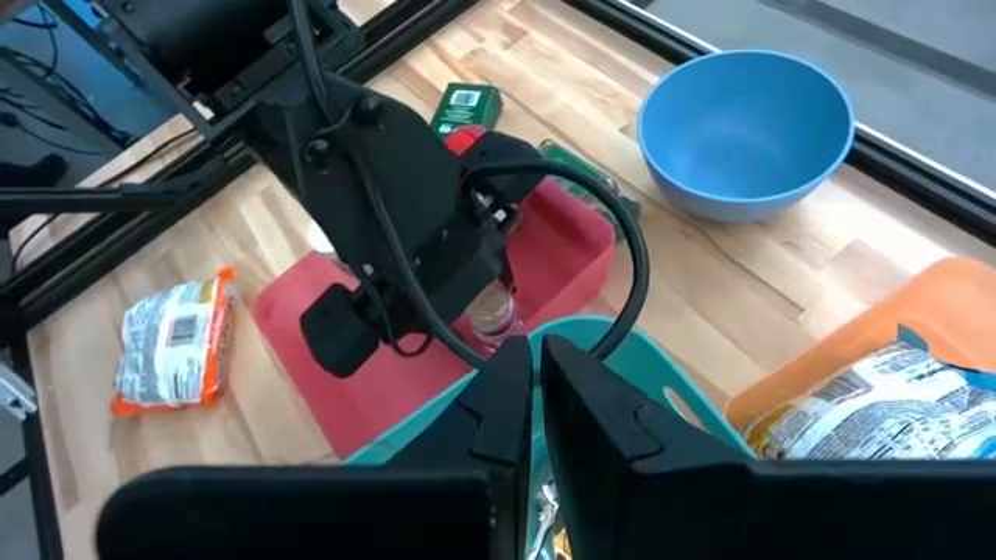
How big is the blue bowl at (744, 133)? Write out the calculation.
Physical size: about 15.3 cm
Edges: (653, 177), (837, 85)
Size in pixels = sqrt((837 - 653)^2 + (177 - 85)^2) = 206 px
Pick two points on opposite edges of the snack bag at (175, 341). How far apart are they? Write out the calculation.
Physical size: about 10.3 cm
Edges: (121, 336), (226, 347)
Size in pixels = sqrt((226 - 121)^2 + (347 - 336)^2) = 106 px
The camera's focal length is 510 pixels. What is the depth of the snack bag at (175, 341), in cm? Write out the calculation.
Distance from the camera = focal length * physical size / size in pixels = 510 * 10.3 / 106 = 49.6 cm
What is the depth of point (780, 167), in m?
0.410
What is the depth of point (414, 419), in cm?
30.8
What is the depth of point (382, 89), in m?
0.607
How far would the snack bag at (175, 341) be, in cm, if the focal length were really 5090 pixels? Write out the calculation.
Distance from the camera = focal length * physical size / size in pixels = 5090 * 10.3 / 106 = 494.6 cm
